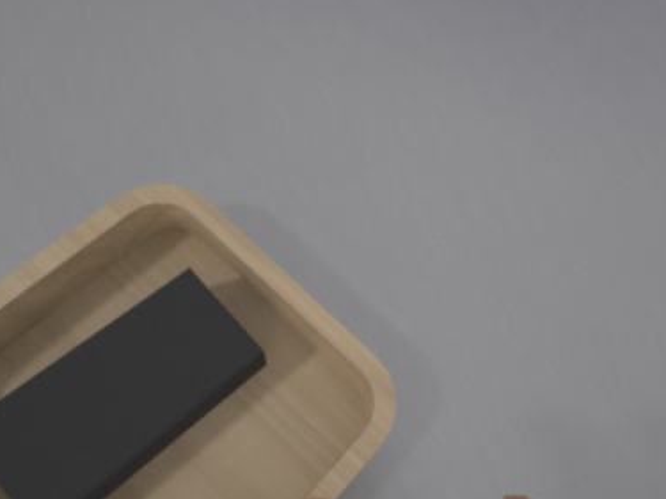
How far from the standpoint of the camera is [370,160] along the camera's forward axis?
23.6 centimetres

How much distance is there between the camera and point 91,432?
165 mm

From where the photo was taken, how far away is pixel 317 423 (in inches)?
7.53

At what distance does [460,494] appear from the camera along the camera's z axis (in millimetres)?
188

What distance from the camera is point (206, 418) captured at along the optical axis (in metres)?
0.190

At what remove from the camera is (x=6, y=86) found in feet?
0.772

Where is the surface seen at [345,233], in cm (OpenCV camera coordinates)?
(0.6, -0.6, 22.3)

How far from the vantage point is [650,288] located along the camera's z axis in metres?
0.223

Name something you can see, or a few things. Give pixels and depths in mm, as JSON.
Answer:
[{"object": "box", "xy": [112, 403], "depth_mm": 169}]

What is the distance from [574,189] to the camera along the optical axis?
0.785ft

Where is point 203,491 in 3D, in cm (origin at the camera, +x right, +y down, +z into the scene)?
(-4.0, 7.7, 18.2)
